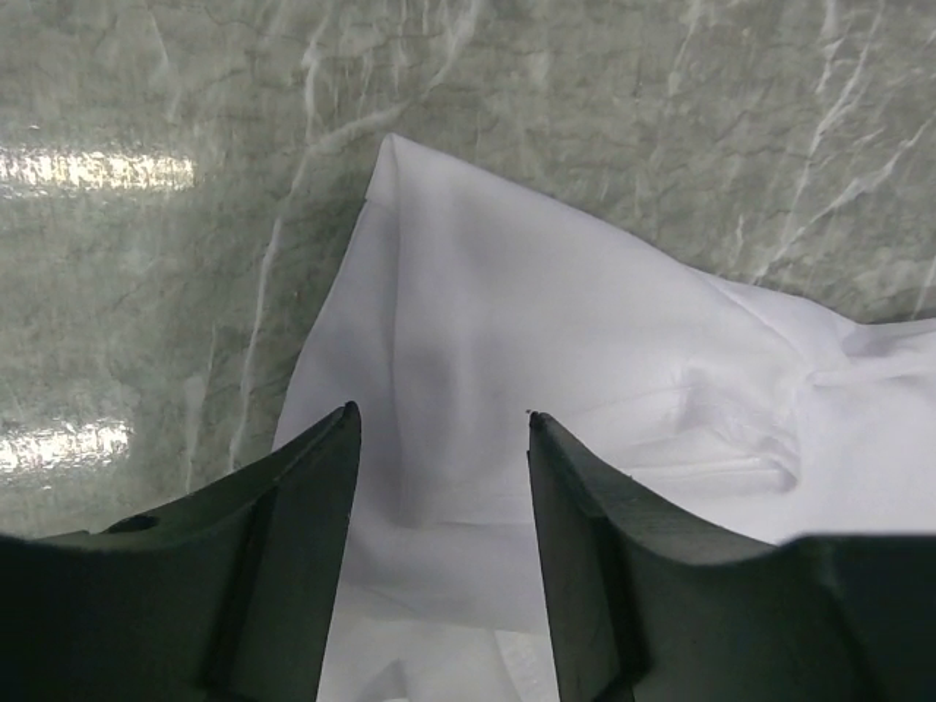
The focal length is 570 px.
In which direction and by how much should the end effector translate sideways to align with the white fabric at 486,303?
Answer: Right 1.2 cm
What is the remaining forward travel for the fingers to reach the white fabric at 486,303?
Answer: 4.8 cm
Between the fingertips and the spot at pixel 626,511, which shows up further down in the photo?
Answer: The spot at pixel 626,511
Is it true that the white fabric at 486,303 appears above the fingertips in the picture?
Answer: Yes
